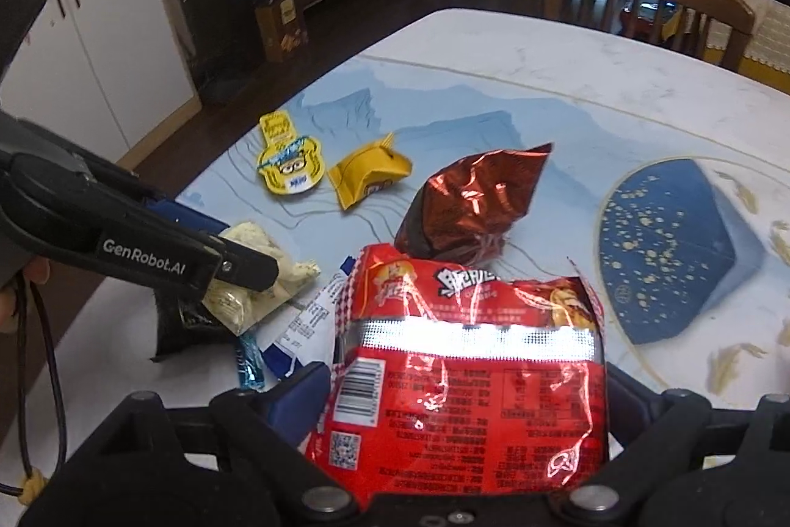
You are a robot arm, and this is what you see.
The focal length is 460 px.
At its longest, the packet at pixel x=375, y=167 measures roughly fifty-three millimetres.
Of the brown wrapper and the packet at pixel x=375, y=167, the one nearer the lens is the brown wrapper.
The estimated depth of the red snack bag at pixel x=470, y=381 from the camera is one hundred fifteen millimetres.
